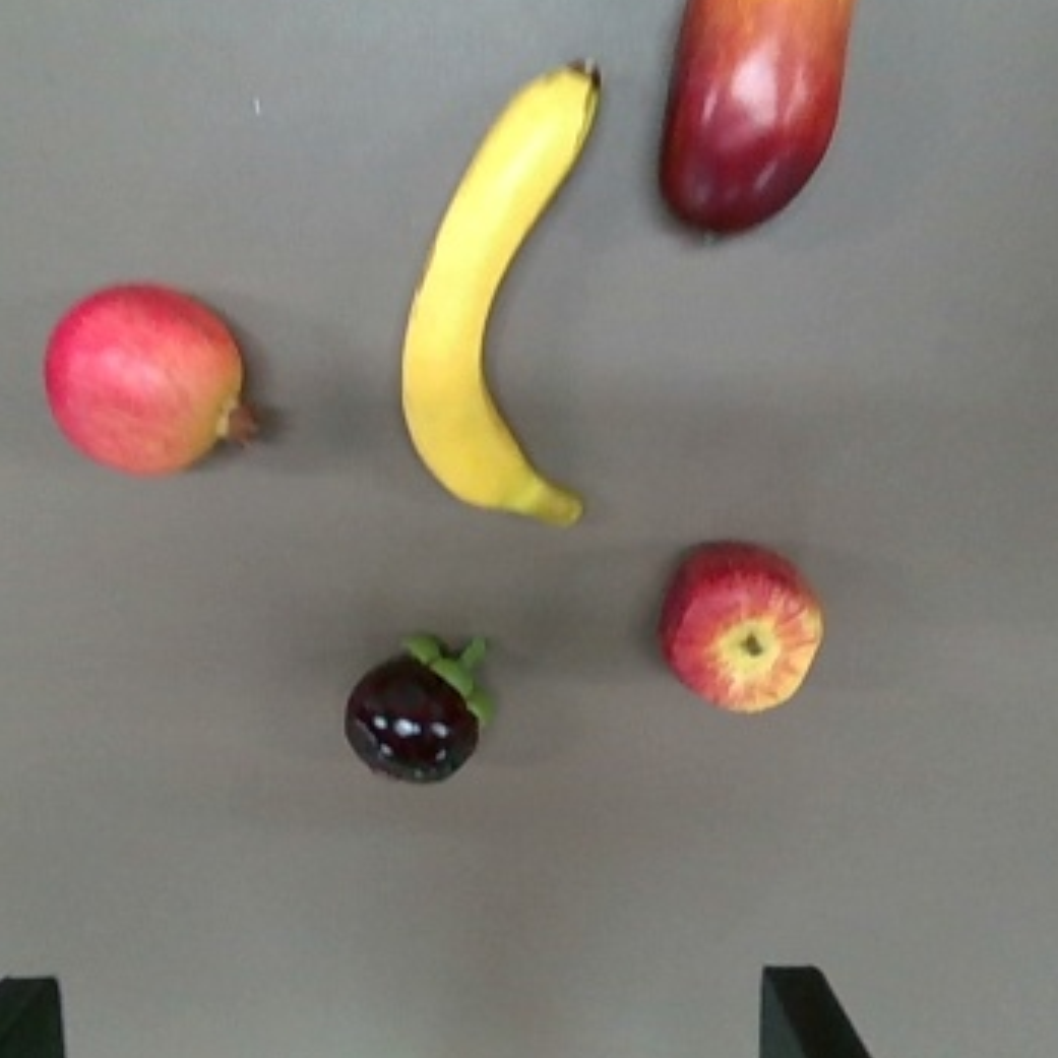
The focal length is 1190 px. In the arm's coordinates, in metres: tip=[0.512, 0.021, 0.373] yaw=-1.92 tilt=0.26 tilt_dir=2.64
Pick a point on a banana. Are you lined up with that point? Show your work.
Banana: at (461, 434)
Where the gripper would land: (504, 397)
Gap right in the image ~ -0.017 m
Gap up in the image ~ -0.007 m
Image right, in the arm's axes = (cos(yaw), sin(yaw)) = (cos(-1.92), sin(-1.92)) = (-0.342, -0.940)
Image up, in the arm's axes = (-sin(yaw), cos(yaw)) = (0.940, -0.342)
Move = gap right * image right + gap up * image up = -0.017 * (-0.342, -0.940) + (-0.007) * (0.940, -0.342) = (-0.001, 0.018) m
Target = tip + move = (0.512, 0.021) + (-0.001, 0.018) = (0.511, 0.039) m
Distance to move = sqrt((-0.001)**2 + 0.018**2) = 0.018 m
Lined up (within 0.02 m)? 0.018 < 0.02, so yes
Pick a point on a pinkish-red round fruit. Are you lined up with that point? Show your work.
Pinkish-red round fruit: at (141, 364)
Where the gripper would land: (504, 397)
Gap right in the image ~ -0.138 m
Gap up in the image ~ 0.029 m
Image right, in the arm's axes = (cos(yaw), sin(yaw)) = (cos(-1.92), sin(-1.92)) = (-0.342, -0.940)
Image up, in the arm's axes = (-sin(yaw), cos(yaw)) = (0.940, -0.342)
Move = gap right * image right + gap up * image up = -0.138 * (-0.342, -0.940) + 0.029 * (0.940, -0.342) = (0.074, 0.120) m
Target = tip + move = (0.512, 0.021) + (0.074, 0.120) = (0.586, 0.141) m
Distance to move = sqrt(0.074**2 + 0.120**2) = 0.141 m
Lined up (within 0.02 m)? 0.141 >= 0.02, so no
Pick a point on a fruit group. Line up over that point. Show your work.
Fruit group: at (766, 19)
Where the gripper would land: (504, 397)
Gap right in the image ~ 0.097 m
Gap up in the image ~ 0.148 m
Image right, in the arm's axes = (cos(yaw), sin(yaw)) = (cos(-1.92), sin(-1.92)) = (-0.342, -0.940)
Image up, in the arm's axes = (-sin(yaw), cos(yaw)) = (0.940, -0.342)
Move = gap right * image right + gap up * image up = 0.097 * (-0.342, -0.940) + 0.148 * (0.940, -0.342) = (0.106, -0.142) m
Target = tip + move = (0.512, 0.021) + (0.106, -0.142) = (0.618, -0.121) m
Distance to move = sqrt(0.106**2 + (-0.142)**2) = 0.177 m
Lined up to begin with (within 0.02 m)? 0.177 >= 0.02, so no
